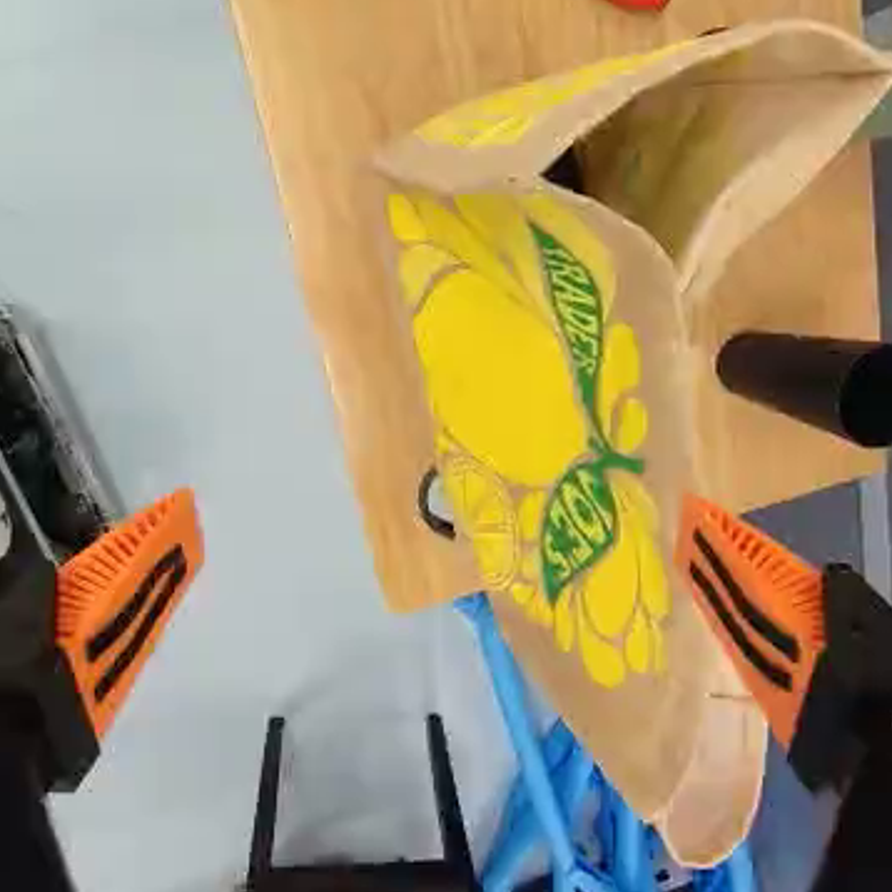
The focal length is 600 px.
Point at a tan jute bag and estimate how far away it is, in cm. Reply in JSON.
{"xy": [549, 305], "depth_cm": 38.3}
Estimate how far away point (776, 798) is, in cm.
119.9
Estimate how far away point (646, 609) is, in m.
0.377
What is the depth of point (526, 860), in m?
1.579
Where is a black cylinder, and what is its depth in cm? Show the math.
Location: (888, 379)
Opposite edges: (817, 424), (826, 337)
Apparent size = √((826 − 817)² + (424 − 337)²) = 87 px
Real size ≈ 7.6 cm
Distance from the camera = focal length × real size ÷ apparent size = 600 × 7.6 ÷ 87 = 52.4 cm
